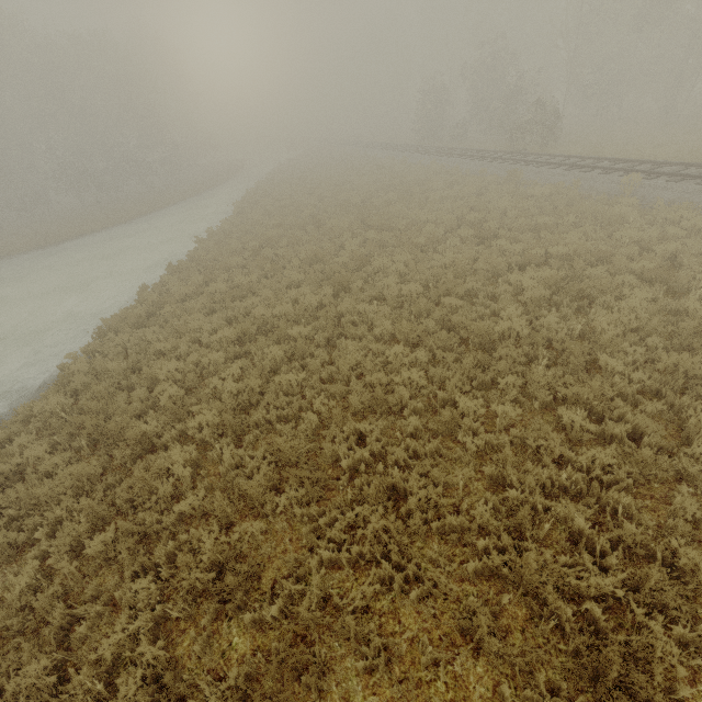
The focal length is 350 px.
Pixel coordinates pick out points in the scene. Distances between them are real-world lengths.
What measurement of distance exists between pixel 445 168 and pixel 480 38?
24292 mm

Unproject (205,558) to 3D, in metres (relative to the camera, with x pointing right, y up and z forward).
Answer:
(-1.92, -2.74, 4.63)

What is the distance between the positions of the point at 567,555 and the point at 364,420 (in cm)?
339

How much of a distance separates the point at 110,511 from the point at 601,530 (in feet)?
25.2

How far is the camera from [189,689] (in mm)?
3865

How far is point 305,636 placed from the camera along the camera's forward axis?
4223mm

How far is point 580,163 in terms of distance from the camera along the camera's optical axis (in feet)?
55.7

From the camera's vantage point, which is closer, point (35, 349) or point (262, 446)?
point (262, 446)

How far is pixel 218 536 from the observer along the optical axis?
16.6 ft

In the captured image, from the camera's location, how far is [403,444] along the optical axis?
5891 millimetres

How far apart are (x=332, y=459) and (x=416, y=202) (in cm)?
1602

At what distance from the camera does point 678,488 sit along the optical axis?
4.72m

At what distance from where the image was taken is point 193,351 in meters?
9.34

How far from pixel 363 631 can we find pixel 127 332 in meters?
10.8

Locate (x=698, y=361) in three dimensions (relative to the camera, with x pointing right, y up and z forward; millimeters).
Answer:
(6236, -187, 6305)

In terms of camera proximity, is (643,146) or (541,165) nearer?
(541,165)

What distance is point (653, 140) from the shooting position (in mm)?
21328

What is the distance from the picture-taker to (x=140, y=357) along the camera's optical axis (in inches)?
393

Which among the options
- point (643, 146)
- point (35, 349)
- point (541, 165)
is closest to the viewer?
point (35, 349)

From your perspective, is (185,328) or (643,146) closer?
(185,328)

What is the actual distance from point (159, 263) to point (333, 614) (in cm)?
1953

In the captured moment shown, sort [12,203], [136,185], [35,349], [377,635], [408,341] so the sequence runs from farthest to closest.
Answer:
[136,185] > [12,203] > [35,349] > [408,341] > [377,635]
